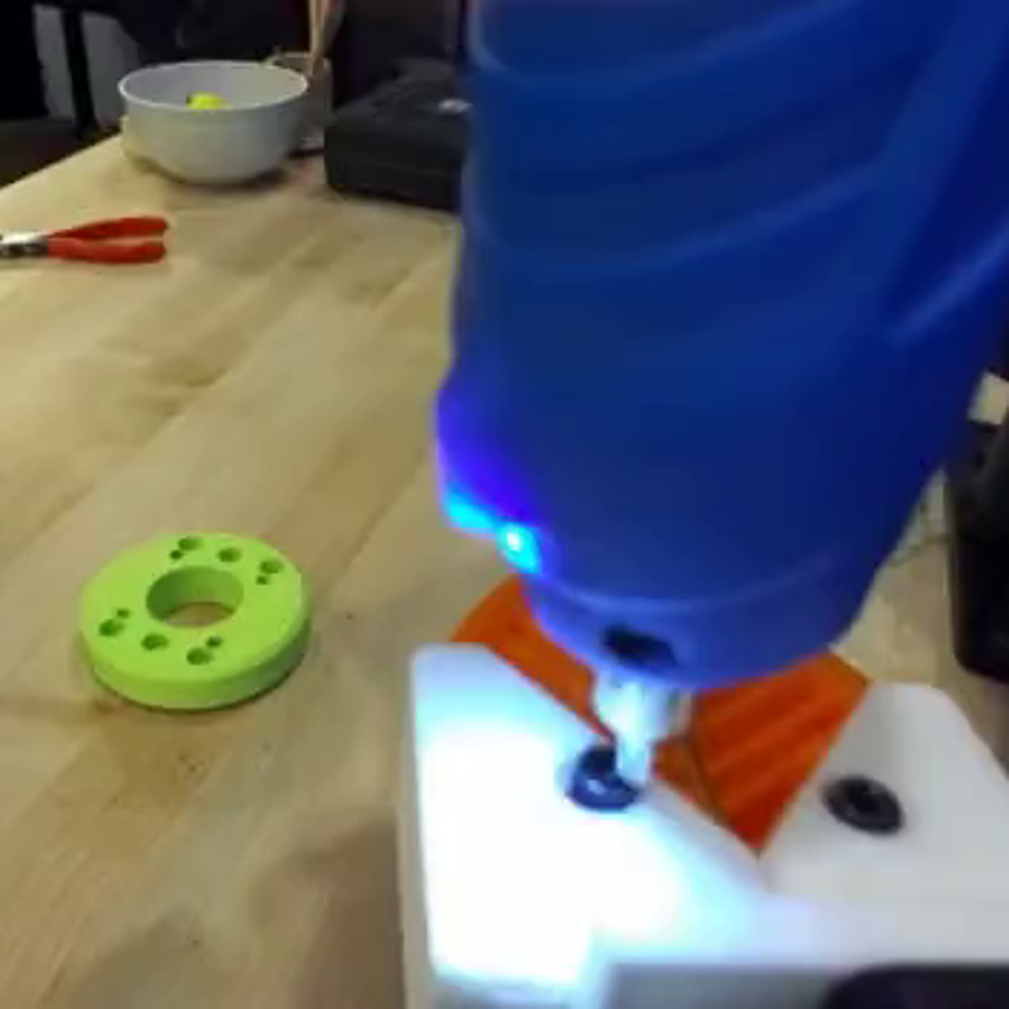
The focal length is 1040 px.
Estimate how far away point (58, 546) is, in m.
0.467
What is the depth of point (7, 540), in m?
0.469
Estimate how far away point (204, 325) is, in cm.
65.2
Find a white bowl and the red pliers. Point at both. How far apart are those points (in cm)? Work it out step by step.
White bowl: at (213, 144), depth ≈ 80.3 cm
Red pliers: at (118, 242), depth ≈ 74.5 cm
Offset across the image ≈ 10.8 cm
Depth offset = 80.3 − 74.5 = 5.8 cm
Total distance = √(offset across the image² + depth offset²) = √(10.8² + 5.8²) = 12.3 cm
